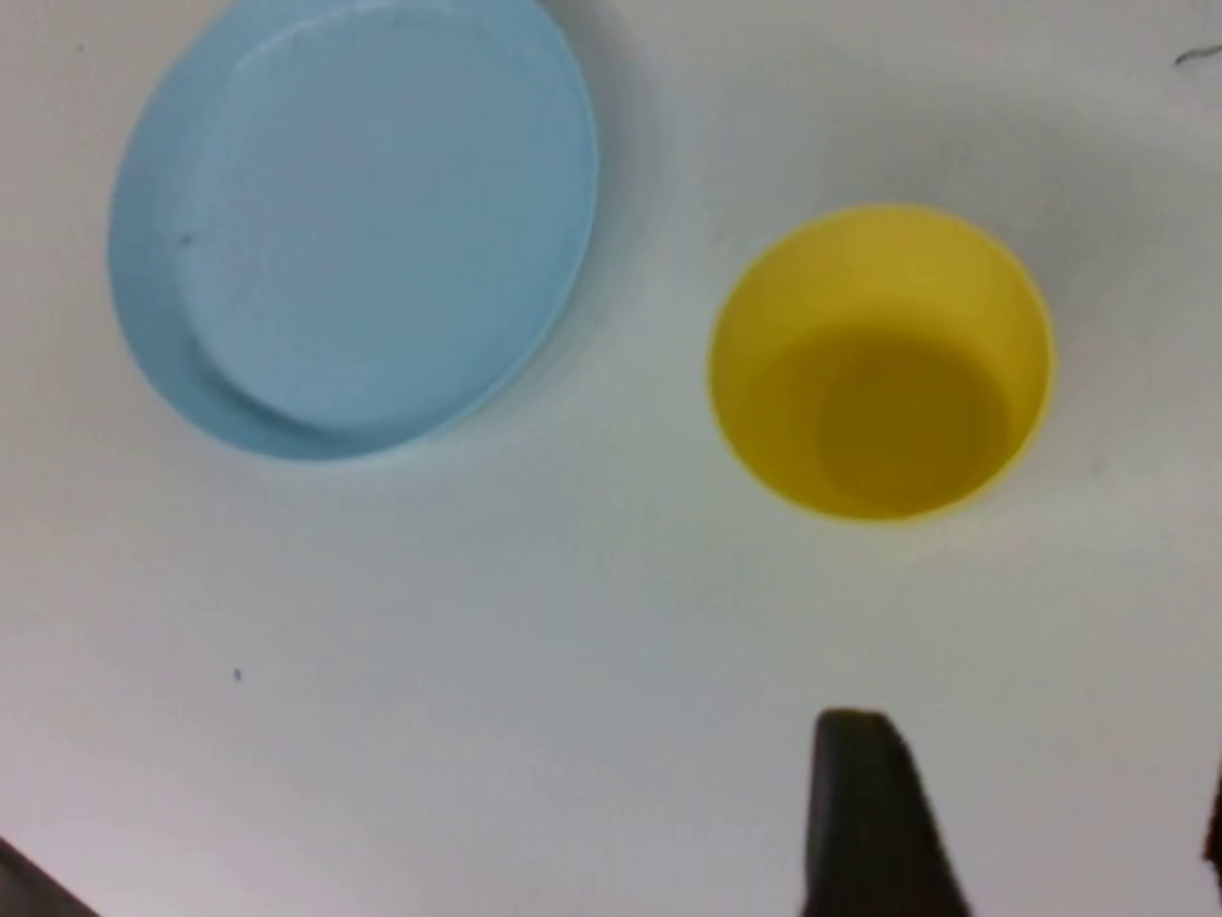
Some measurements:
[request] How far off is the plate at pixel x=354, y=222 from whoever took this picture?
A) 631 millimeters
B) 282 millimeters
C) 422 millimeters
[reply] C) 422 millimeters
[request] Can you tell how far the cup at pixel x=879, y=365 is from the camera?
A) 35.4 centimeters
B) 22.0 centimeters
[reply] A) 35.4 centimeters
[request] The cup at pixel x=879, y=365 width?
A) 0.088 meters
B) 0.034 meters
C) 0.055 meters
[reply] A) 0.088 meters
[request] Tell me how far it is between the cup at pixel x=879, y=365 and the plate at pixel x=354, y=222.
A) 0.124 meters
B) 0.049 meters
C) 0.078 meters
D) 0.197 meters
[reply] D) 0.197 meters
